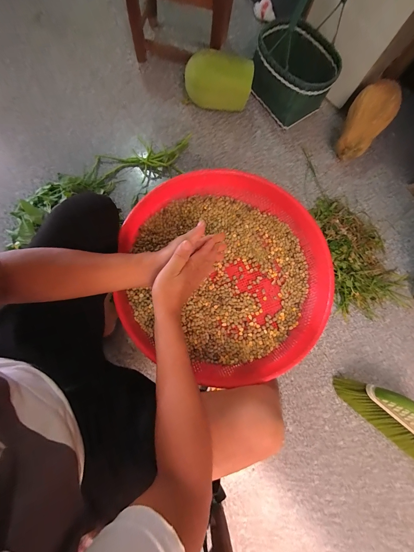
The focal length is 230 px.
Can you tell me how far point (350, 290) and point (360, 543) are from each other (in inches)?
29.65

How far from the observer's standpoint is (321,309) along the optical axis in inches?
19.64

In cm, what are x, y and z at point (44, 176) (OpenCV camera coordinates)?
(-56.6, -34.5, 79.8)

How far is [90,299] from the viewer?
492 millimetres

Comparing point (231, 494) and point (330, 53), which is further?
point (330, 53)

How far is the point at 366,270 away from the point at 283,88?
2.400ft

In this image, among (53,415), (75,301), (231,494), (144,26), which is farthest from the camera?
(144,26)

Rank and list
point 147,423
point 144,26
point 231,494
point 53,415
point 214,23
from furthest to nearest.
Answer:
1. point 144,26
2. point 214,23
3. point 231,494
4. point 147,423
5. point 53,415

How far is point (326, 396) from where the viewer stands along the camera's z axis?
2.495ft

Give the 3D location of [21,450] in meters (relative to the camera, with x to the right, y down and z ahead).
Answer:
(-0.186, 0.174, 0.230)

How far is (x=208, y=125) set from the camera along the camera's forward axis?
0.93 metres

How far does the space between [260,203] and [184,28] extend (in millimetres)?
926

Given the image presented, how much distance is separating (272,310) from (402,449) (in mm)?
697

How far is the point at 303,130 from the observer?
3.133 ft

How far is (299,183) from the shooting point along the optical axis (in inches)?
35.99

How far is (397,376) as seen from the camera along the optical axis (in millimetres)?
786

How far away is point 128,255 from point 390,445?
1.00 m

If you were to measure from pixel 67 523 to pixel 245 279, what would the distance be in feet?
1.48

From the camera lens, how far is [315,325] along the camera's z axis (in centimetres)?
49.3

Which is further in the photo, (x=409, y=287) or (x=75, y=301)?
(x=409, y=287)

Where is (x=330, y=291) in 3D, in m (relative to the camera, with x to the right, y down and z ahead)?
(0.271, 0.033, 0.502)

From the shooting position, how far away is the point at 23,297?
338mm
